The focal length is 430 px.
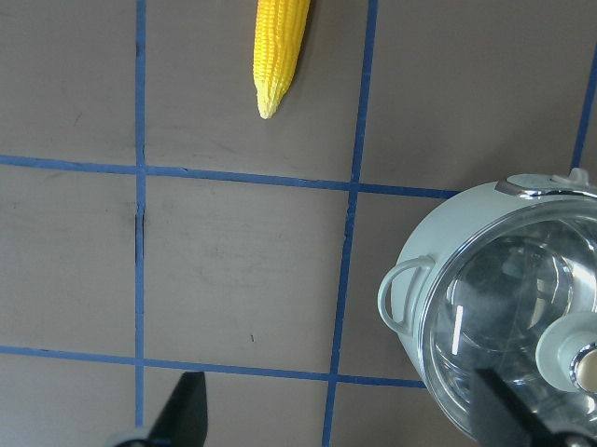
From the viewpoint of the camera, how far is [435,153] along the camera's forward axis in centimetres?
47.6

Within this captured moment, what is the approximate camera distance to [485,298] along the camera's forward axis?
443 mm

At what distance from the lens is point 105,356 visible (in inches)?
21.13

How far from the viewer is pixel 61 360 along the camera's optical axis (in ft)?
1.770

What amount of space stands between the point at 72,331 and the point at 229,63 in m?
0.375

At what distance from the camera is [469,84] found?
0.461 m

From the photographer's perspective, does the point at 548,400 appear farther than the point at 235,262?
No

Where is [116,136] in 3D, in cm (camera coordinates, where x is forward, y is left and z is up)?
(48.0, 20.8, 9.6)

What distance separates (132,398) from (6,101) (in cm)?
38.3

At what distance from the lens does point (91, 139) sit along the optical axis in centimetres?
48.1

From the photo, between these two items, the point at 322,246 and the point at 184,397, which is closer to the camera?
the point at 184,397

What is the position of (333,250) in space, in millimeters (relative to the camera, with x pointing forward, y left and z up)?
(502, -36, -32)

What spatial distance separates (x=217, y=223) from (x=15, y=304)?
0.897ft

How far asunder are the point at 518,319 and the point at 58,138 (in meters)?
0.537

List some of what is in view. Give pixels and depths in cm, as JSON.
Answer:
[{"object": "corn", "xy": [278, 51], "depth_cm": 42.1}, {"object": "pot", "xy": [448, 234], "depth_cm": 38.9}, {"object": "lid", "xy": [504, 298], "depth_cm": 44.6}]

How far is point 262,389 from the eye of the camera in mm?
541

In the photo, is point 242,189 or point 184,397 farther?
point 242,189

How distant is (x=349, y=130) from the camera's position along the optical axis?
474 millimetres
